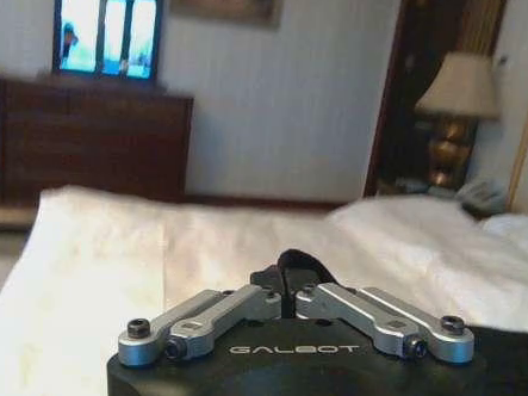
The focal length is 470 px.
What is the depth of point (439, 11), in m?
3.413
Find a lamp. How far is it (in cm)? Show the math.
Location: (460, 96)
Opposite edges: (430, 160), (486, 57)
Apparent size = sqrt((486 - 430)^2 + (160 - 57)^2) = 117 px
Physical size ≈ 60.7 cm
Depth = focal length * physical size / apparent size = 470 * 60.7 / 117 = 243.8 cm
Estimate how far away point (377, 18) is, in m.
3.647
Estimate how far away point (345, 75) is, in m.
3.701
